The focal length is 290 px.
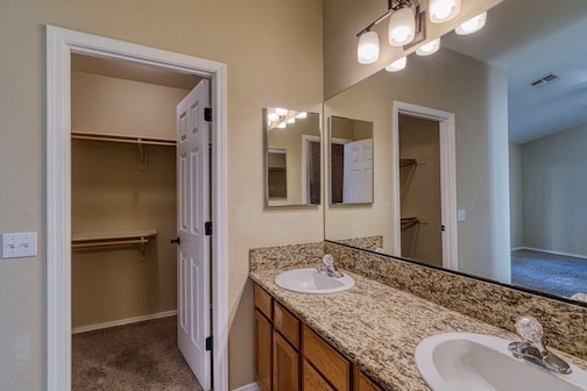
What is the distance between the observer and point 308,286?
1.87 meters

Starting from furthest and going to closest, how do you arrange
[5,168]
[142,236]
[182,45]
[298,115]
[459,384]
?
[142,236], [298,115], [182,45], [5,168], [459,384]

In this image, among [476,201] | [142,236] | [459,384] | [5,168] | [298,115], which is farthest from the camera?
[142,236]

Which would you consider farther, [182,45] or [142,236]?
[142,236]

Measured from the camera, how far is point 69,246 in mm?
1568

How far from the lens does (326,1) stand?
217 cm

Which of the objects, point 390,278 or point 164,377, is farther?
point 164,377

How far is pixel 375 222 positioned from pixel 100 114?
286cm

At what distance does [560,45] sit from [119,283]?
379 cm

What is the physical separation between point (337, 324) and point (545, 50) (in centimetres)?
129

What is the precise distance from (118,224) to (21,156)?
1827 millimetres

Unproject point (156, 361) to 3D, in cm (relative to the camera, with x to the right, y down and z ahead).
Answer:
(-109, 134, 244)

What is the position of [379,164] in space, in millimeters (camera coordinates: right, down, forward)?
(546, -194, 1780)

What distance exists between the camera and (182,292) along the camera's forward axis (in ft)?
7.96

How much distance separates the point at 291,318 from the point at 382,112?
1.28 m

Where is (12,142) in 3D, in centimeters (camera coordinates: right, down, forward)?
(-128, -24, 146)

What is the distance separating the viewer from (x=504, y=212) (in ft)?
3.71

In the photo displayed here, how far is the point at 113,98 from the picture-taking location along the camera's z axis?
3076 mm

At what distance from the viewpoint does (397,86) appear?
1596mm

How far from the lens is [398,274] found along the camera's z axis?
1487 millimetres

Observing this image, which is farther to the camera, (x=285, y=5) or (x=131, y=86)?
(x=131, y=86)

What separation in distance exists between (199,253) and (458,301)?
1583 millimetres

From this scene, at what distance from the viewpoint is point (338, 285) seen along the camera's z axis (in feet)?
5.50
